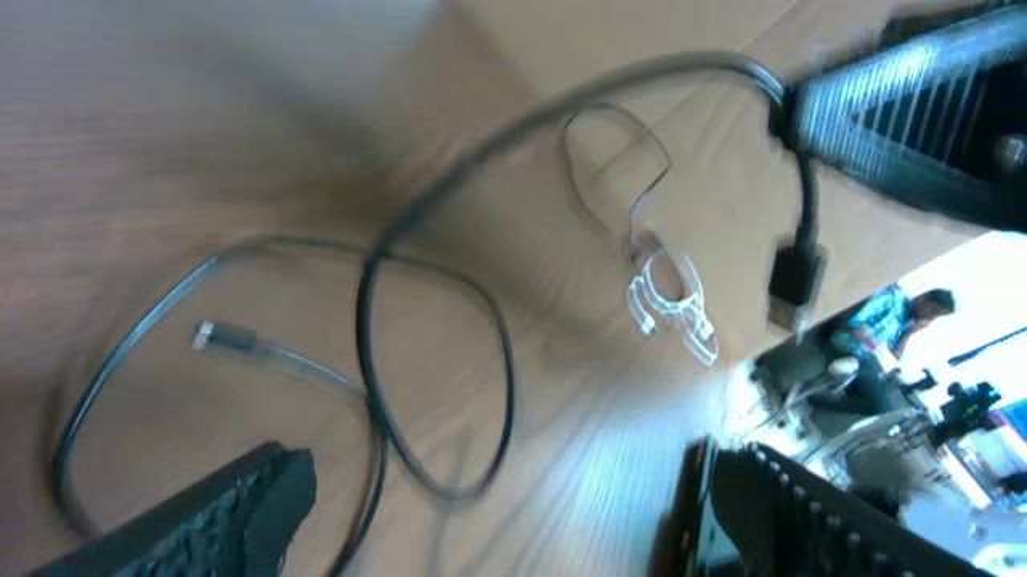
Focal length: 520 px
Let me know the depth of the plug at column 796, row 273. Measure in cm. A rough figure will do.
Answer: 16
